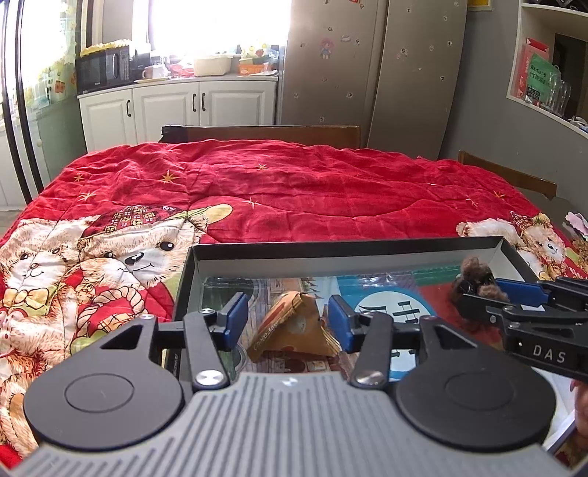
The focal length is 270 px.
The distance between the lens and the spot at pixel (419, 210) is 33.8 cm.
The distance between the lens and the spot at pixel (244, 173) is 36.5 cm.
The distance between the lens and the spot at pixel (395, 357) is 16.7 cm.
